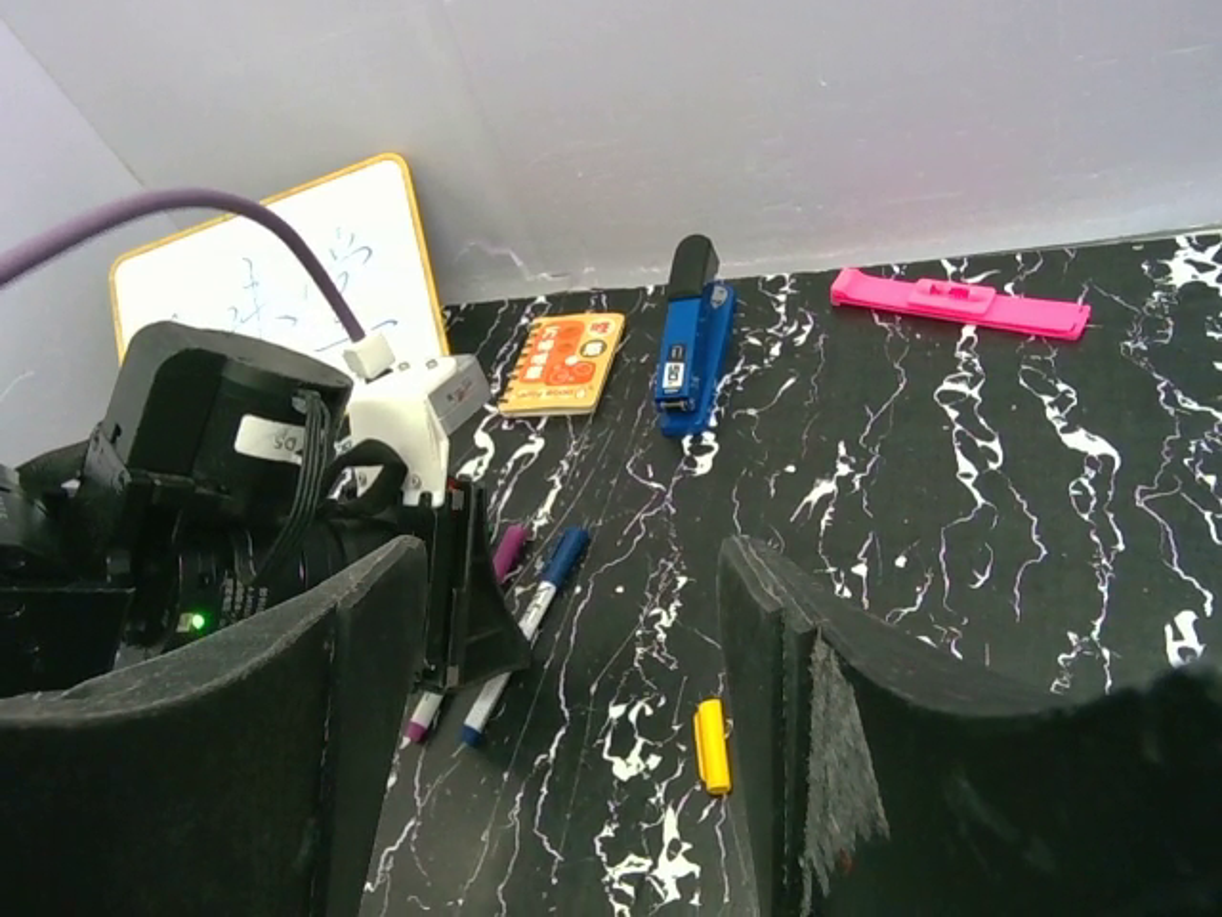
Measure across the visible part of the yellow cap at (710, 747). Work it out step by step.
True size ~ 4.2 cm
Edges: (706, 702), (716, 793)
Size in pixels = sqrt((716 - 706)**2 + (793 - 702)**2) = 92 px
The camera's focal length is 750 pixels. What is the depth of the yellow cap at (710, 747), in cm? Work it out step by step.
Distance from the camera = focal length * true size / size in pixels = 750 * 4.2 / 92 = 34.2 cm
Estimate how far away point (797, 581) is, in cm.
11.4
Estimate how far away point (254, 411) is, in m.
0.250
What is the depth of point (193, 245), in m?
0.660
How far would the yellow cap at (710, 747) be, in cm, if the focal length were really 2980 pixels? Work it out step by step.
Distance from the camera = focal length * true size / size in pixels = 2980 * 4.2 / 92 = 136.0 cm
